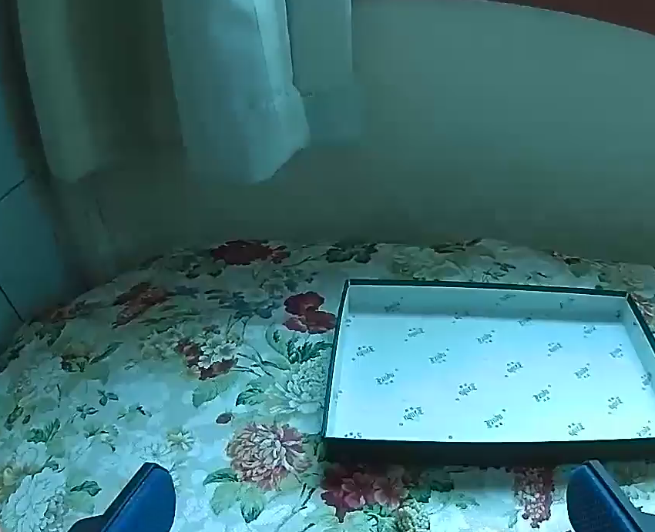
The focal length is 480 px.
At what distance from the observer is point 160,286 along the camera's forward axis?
0.62m

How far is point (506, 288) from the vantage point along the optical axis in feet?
1.62

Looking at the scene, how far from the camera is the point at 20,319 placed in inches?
25.15

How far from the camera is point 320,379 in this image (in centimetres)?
44.3

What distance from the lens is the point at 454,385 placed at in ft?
1.38

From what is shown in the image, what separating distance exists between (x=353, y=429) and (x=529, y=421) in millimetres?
157

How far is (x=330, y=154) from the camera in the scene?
66.8cm

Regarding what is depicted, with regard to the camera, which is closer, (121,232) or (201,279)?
(201,279)

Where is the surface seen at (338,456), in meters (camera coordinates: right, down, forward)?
(0.007, 0.151, 0.356)

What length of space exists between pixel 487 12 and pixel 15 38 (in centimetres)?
67.8

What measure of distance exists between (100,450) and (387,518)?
267mm

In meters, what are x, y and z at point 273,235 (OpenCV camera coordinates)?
(-0.084, -0.047, 0.733)

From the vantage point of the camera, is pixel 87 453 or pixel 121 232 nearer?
pixel 87 453

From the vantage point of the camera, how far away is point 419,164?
663 millimetres

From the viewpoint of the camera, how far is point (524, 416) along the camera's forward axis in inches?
14.98

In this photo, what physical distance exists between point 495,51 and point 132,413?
0.61 metres

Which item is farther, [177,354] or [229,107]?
[177,354]

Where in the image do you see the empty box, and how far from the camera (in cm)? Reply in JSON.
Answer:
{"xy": [496, 447], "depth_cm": 32.5}
